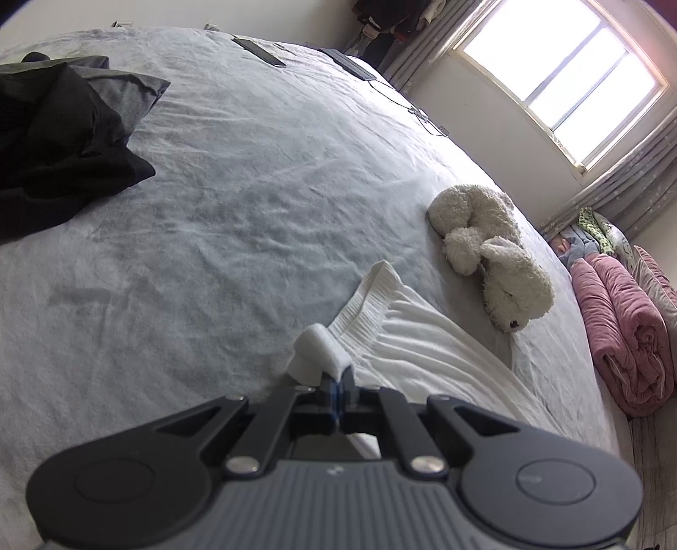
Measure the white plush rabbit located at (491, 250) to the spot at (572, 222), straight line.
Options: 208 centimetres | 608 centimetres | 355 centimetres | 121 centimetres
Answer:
208 centimetres
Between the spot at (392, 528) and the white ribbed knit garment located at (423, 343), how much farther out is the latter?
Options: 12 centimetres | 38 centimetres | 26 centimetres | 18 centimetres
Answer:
26 centimetres
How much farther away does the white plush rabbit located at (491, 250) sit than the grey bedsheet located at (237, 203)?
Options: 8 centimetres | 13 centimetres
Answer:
13 centimetres
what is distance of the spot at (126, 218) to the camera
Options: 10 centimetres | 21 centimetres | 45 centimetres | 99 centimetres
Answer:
21 centimetres
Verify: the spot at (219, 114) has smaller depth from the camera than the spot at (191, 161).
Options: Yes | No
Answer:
No
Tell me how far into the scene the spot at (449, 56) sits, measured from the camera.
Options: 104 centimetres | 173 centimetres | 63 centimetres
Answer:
173 centimetres
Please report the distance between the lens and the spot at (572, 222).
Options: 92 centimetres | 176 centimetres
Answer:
176 centimetres
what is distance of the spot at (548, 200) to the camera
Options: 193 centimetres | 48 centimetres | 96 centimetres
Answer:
193 centimetres
